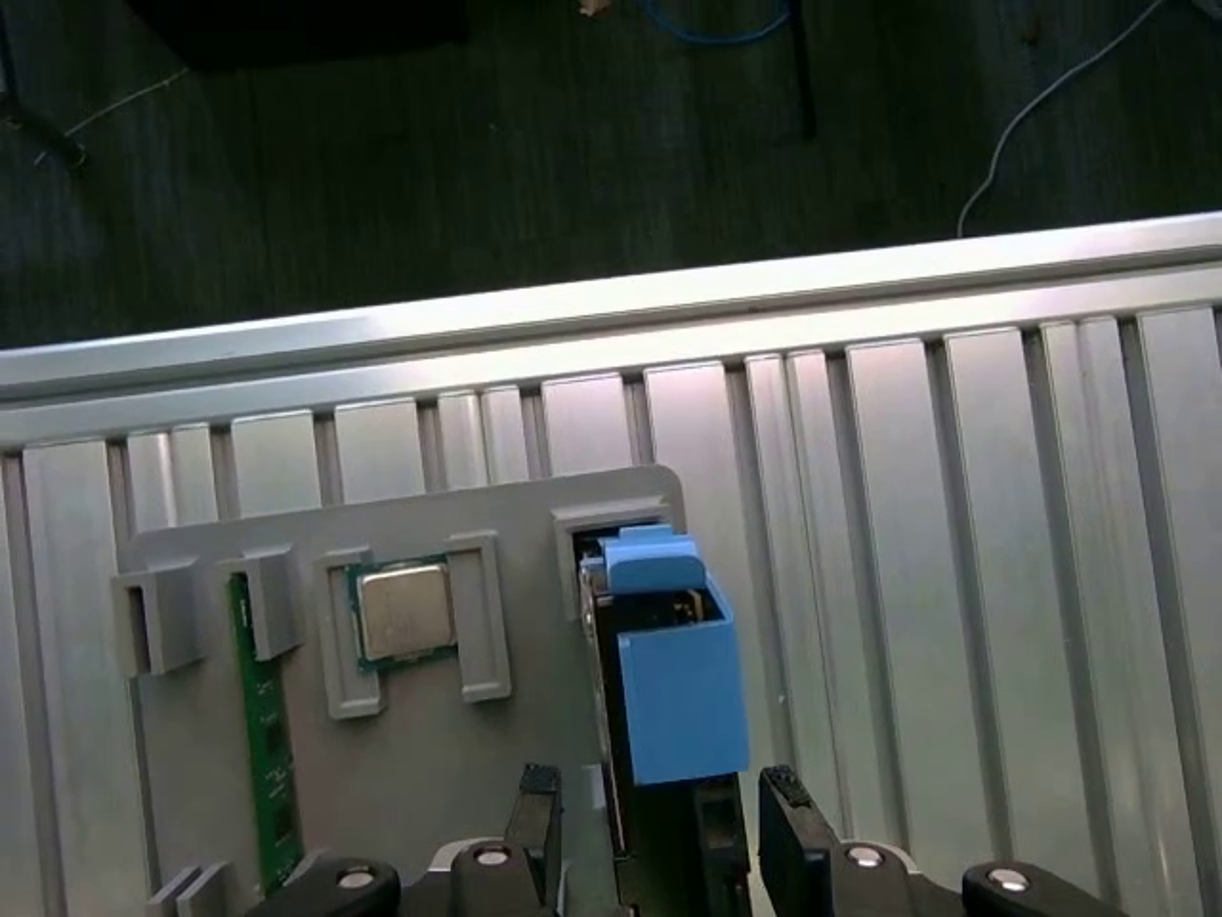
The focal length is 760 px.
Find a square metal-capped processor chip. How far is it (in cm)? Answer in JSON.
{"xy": [401, 600], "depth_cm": 26.8}
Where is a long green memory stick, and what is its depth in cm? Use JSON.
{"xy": [273, 788], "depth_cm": 25.8}
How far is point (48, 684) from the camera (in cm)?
27.7
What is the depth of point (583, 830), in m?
0.277
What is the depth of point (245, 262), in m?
1.069
